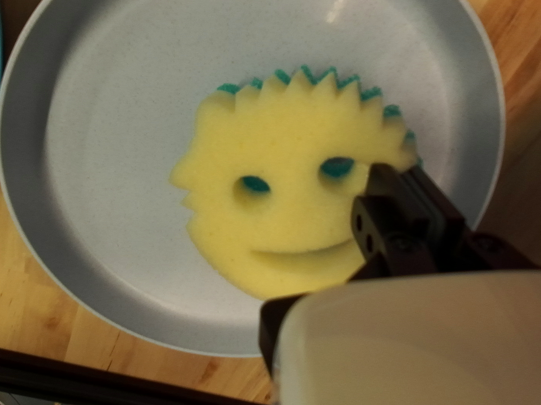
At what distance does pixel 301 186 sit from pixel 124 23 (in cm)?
10.9

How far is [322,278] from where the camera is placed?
17.5 cm

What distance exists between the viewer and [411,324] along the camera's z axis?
7.2 cm

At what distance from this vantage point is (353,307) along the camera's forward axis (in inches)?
2.96

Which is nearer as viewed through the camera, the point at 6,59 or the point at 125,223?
the point at 6,59

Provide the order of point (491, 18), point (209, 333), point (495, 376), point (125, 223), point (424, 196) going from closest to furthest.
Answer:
1. point (495, 376)
2. point (424, 196)
3. point (491, 18)
4. point (125, 223)
5. point (209, 333)

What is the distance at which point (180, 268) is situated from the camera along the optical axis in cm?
25.3

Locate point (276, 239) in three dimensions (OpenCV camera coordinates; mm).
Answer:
(2, 15, 167)

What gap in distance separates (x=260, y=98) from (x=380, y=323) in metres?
0.096

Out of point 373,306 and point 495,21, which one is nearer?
point 373,306

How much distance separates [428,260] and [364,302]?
0.041 meters

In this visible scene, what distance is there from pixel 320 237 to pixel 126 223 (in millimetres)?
124

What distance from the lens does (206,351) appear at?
265 mm

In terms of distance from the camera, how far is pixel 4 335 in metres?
0.274

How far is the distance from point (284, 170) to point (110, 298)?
159mm

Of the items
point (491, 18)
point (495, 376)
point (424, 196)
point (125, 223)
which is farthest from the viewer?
point (125, 223)

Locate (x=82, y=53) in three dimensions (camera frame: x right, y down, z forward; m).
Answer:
(-0.087, -0.070, 0.177)

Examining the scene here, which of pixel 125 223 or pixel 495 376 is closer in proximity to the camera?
pixel 495 376

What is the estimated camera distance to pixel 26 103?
176 mm

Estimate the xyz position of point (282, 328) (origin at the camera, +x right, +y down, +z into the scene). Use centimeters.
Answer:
(0.2, 2.4, 7.8)

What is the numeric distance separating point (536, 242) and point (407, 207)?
0.202 m

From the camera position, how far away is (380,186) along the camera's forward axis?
0.145 m

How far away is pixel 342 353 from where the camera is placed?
6.7 centimetres
